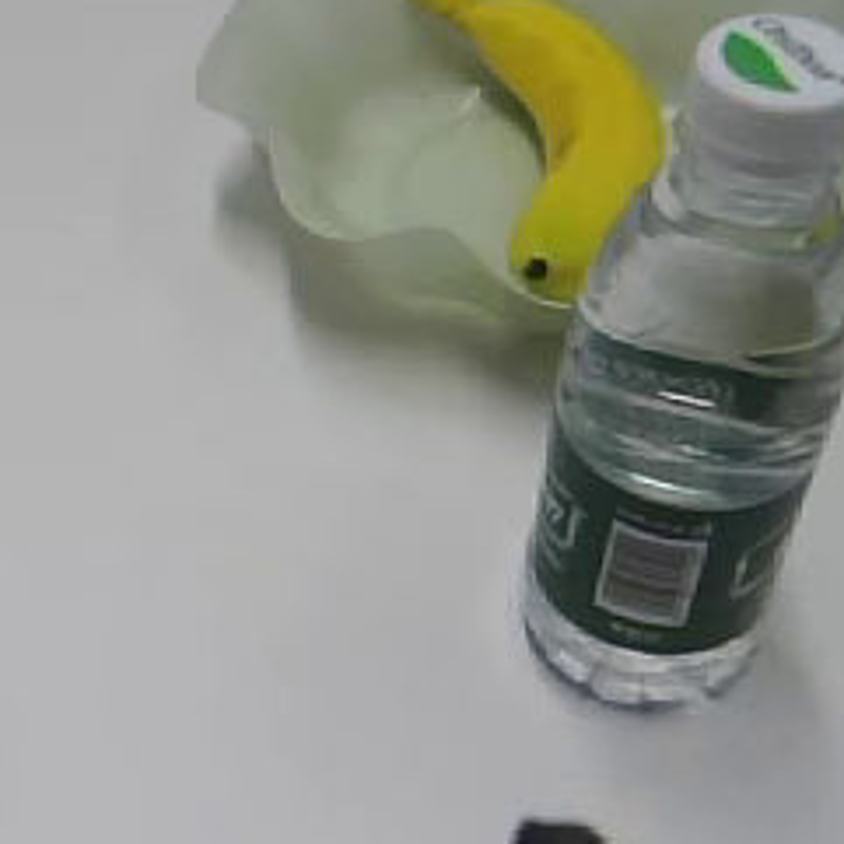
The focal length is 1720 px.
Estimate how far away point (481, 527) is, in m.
0.468
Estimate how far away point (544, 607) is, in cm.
41.3
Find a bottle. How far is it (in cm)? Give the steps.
Position in the image: (705, 362)
Endpoints: (576, 324), (839, 396)
Span in pixels = √((839 - 576)² + (396 - 324)²) = 273 px
Actual span ≈ 5.5 cm
Depth = focal length · actual span / span in pixels = 1720 · 5.5 / 273 = 34.7 cm
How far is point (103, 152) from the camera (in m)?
0.588
